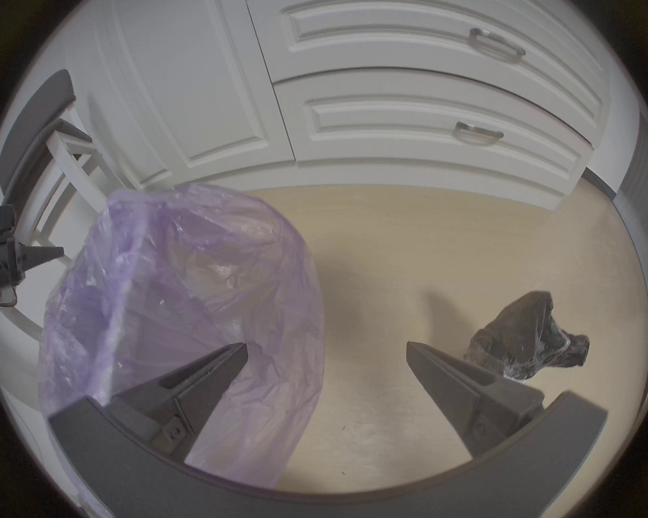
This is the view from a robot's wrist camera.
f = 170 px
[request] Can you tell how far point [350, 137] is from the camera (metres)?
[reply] It's about 0.317 metres away.
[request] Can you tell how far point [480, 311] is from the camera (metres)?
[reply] It's about 0.219 metres away.
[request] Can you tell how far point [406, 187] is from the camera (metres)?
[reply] It's about 0.392 metres away.
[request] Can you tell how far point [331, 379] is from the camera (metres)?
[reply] It's about 0.218 metres away.
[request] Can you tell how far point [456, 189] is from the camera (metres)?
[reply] It's about 0.360 metres away.
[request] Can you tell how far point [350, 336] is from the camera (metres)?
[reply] It's about 0.246 metres away.
